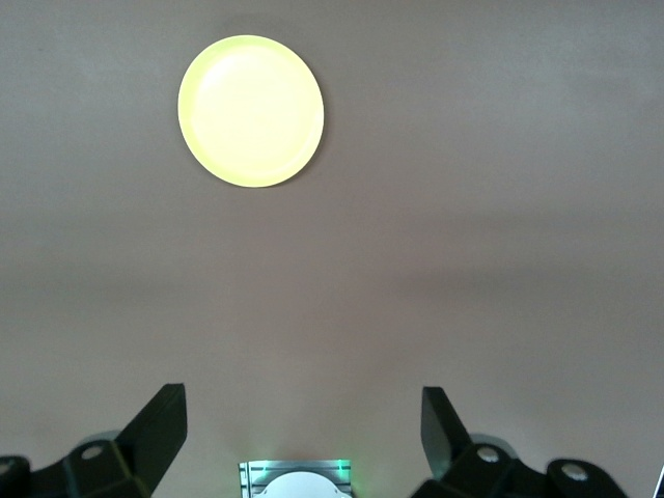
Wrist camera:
<question>Estimate the camera's range to the surface at (496, 412).</question>
<answer>0.675 m</answer>
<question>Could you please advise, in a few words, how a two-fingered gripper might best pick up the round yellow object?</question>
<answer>Grip it gently by the rim.</answer>
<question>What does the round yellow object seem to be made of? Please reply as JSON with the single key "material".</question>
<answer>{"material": "plastic"}</answer>
<question>How far is the yellow plate located at (251, 110) located from the surface at (490, 325)?</question>
<answer>0.474 m</answer>
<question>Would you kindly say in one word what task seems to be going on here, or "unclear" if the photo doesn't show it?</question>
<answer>Unclear</answer>
<question>Where along the depth axis is the yellow plate located at (251, 110), counting from the camera?</question>
<answer>0.522 m</answer>
